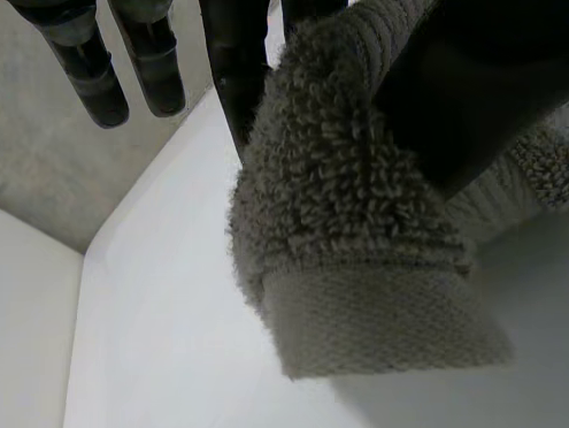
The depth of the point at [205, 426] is 0.227m.
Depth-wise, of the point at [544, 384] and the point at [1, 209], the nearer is the point at [544, 384].
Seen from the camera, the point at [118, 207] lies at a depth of 0.683m.
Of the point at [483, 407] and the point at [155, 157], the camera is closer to the point at [483, 407].
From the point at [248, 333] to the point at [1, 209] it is 0.557m.
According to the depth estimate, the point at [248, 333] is 0.245m from the camera.
